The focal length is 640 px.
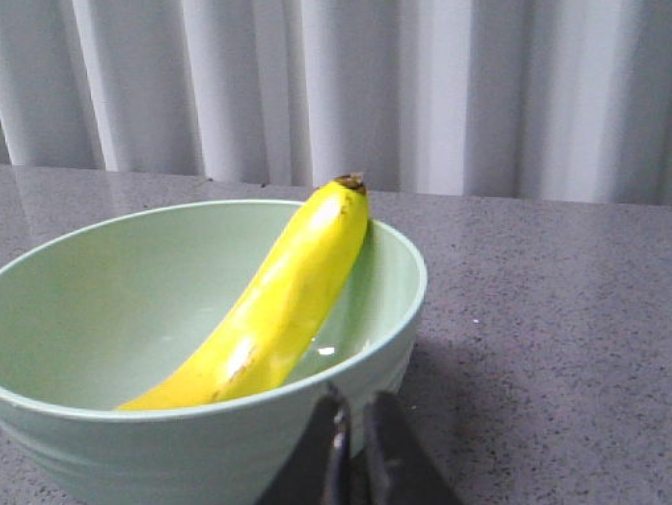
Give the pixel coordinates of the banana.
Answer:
(271, 307)

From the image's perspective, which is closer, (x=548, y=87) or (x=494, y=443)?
(x=494, y=443)

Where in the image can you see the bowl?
[79, 319]

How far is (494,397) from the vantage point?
0.355 metres

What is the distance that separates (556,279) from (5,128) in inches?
27.03

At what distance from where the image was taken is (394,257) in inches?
12.48

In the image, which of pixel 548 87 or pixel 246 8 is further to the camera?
pixel 246 8

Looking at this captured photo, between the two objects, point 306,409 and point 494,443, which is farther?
point 494,443

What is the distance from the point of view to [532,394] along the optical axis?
1.168 ft

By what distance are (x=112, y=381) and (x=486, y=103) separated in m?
0.442

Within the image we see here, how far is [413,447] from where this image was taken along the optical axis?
0.090 meters

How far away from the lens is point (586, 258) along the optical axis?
1.675 feet

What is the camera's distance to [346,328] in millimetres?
350

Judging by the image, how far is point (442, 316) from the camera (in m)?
0.438

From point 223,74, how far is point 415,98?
20.6 centimetres

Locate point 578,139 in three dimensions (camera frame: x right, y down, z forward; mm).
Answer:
(230, -107, 613)

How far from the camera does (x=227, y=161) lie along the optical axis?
0.740m

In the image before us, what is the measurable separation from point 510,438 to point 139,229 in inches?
8.97

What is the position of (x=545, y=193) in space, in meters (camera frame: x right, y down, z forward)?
(0.213, -0.060, 0.655)
